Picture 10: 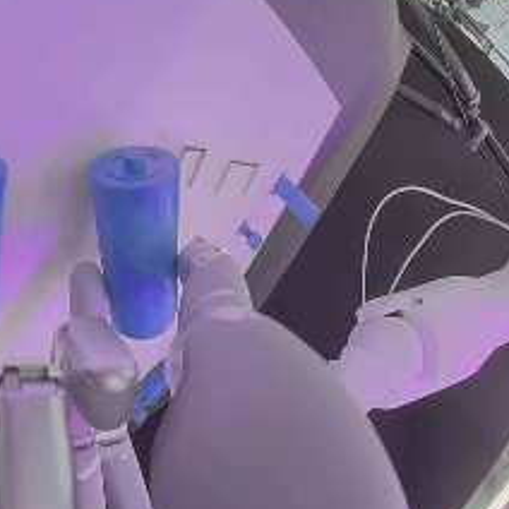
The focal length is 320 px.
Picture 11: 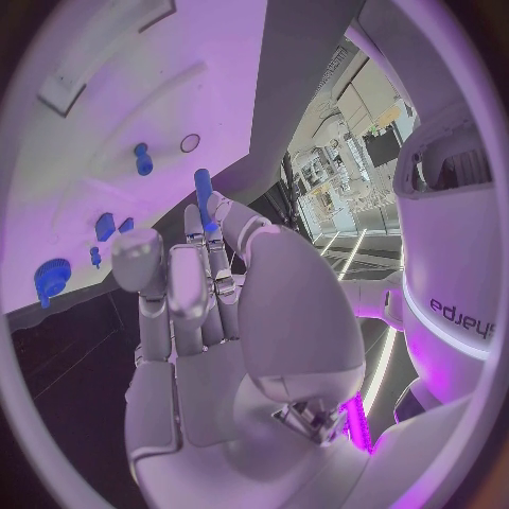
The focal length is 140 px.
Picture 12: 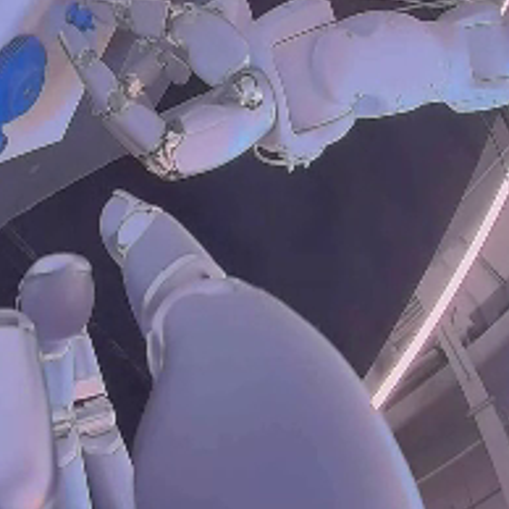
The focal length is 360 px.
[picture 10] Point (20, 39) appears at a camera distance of 7 cm.
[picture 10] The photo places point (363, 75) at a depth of 40 cm.
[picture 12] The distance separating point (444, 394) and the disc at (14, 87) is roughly 305 cm.
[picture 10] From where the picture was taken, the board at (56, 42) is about 8 cm away.
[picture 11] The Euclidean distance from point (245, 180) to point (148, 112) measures 30 cm.
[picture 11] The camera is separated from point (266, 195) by 67 cm.
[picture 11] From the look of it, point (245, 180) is 36 cm from the camera.
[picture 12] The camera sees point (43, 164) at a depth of 40 cm.
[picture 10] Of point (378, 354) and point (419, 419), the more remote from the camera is point (419, 419).
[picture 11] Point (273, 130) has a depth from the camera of 22 cm.
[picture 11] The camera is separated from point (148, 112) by 7 cm.
